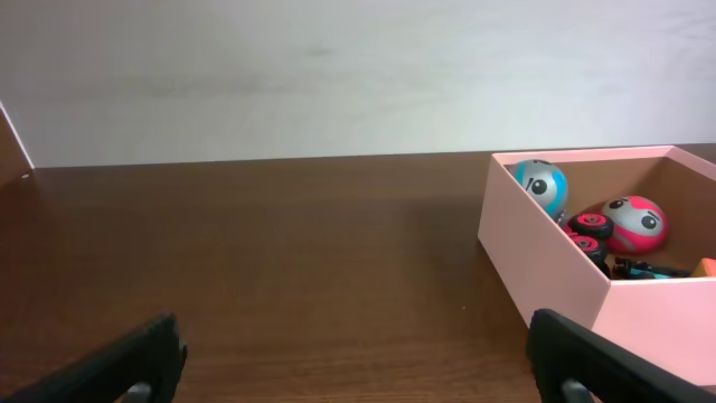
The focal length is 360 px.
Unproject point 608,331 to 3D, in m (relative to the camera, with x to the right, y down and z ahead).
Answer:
(0.152, 0.079, 0.220)

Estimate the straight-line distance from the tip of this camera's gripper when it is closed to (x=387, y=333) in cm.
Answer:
22.3

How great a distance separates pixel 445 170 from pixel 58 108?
63.1cm

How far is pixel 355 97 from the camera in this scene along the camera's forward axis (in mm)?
583

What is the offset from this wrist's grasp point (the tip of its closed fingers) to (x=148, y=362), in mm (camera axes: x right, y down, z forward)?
(-46, 2, -15)

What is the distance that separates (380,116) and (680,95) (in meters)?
0.491

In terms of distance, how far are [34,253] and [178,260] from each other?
0.583 feet

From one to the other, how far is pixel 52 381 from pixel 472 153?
0.622m

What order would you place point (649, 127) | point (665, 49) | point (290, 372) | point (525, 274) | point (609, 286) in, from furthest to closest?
point (649, 127) > point (665, 49) > point (525, 274) > point (290, 372) > point (609, 286)

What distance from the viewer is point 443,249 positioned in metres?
0.399

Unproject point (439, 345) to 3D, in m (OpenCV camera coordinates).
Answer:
(0.064, 0.115, 0.291)

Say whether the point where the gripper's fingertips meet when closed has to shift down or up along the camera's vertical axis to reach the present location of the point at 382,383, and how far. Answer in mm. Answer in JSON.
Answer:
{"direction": "down", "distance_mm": 98}

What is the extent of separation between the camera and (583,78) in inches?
22.52

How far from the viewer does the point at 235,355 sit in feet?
0.947

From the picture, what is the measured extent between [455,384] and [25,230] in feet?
1.774

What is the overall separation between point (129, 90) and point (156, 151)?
0.105 meters

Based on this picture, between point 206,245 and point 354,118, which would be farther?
point 354,118

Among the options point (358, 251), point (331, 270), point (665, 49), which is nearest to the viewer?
point (331, 270)

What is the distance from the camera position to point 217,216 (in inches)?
18.63

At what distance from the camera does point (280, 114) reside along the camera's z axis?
0.594 meters

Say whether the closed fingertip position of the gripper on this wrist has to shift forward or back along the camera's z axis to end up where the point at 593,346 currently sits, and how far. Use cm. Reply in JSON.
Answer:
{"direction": "back", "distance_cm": 2.4}

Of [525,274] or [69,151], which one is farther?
[69,151]

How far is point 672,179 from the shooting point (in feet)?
1.183

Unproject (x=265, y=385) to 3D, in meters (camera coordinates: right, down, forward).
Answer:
(-0.069, 0.135, 0.266)

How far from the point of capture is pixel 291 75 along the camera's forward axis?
56.3 centimetres

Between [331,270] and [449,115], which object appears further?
[449,115]

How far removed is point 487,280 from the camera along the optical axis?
1.160ft
